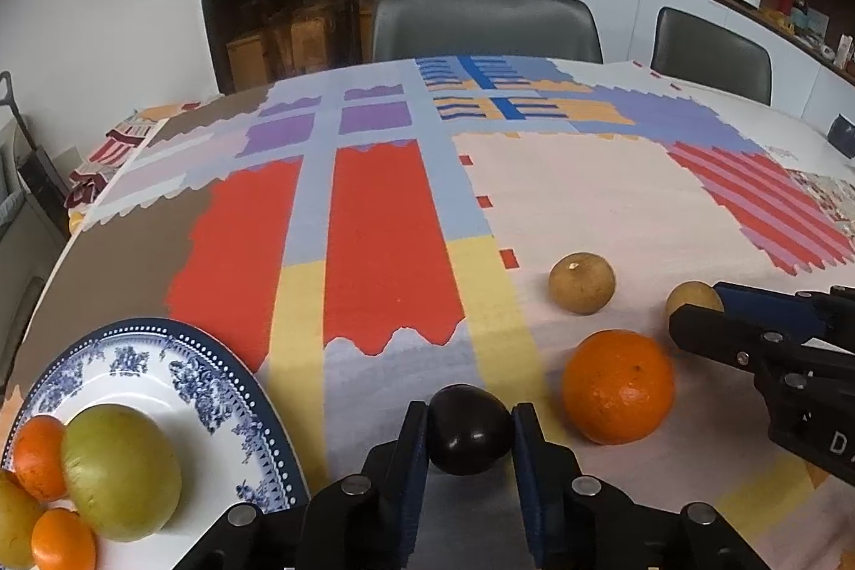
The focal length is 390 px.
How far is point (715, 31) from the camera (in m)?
0.553
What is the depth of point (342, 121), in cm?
28.4
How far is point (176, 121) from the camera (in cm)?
33.3
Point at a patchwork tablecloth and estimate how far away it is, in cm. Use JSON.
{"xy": [600, 198], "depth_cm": 22.5}
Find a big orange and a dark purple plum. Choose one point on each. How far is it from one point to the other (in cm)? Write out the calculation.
Big orange: at (619, 386), depth ≈ 10.9 cm
Dark purple plum: at (470, 437), depth ≈ 10.6 cm
Offset in the image plane ≈ 4.7 cm
Depth offset = 10.9 − 10.6 = 0.3 cm
Total distance = √(offset in the image plane² + depth offset²) = √(4.7² + 0.3²) = 4.7 cm
